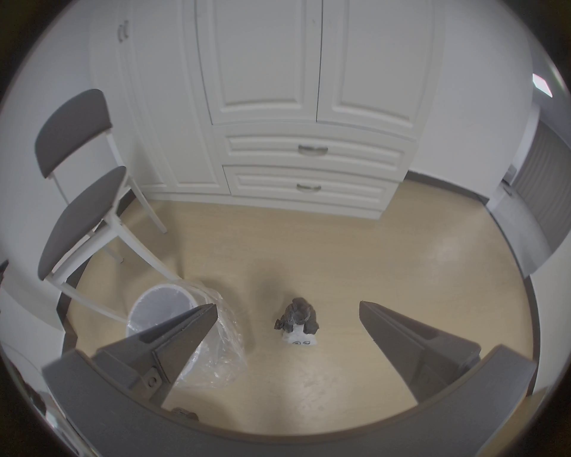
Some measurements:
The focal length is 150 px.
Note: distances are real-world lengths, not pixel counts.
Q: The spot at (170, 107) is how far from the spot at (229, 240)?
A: 65.2 cm
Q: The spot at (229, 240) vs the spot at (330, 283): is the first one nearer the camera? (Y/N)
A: N
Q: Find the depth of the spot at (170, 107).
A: 43.7 cm
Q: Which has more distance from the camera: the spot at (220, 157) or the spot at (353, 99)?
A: the spot at (220, 157)
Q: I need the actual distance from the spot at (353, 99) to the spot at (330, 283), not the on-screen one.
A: 65.0 cm
